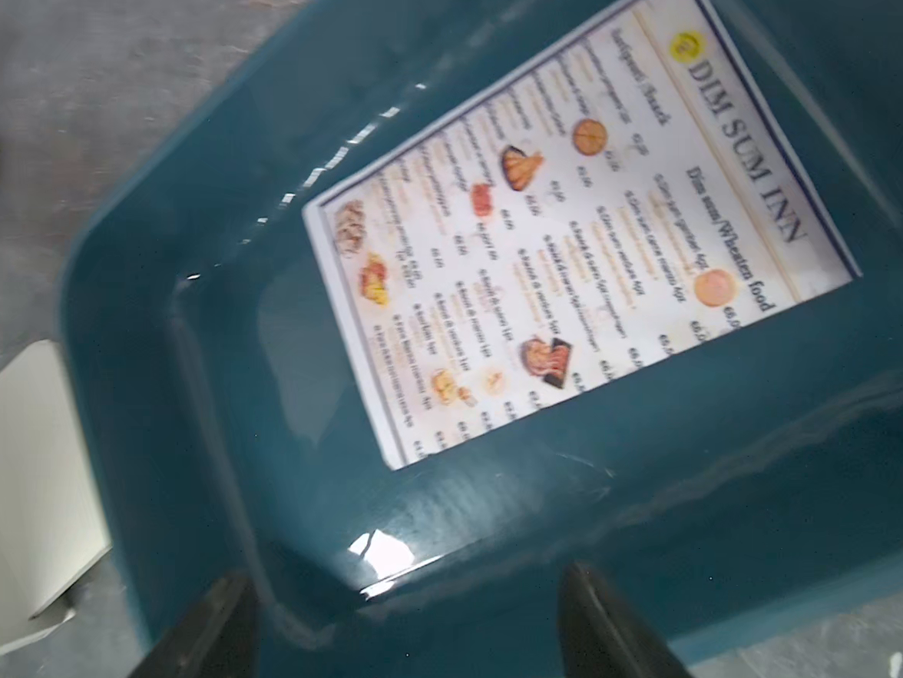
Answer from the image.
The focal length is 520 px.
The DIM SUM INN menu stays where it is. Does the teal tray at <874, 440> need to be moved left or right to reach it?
left
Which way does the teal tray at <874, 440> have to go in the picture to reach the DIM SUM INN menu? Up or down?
up
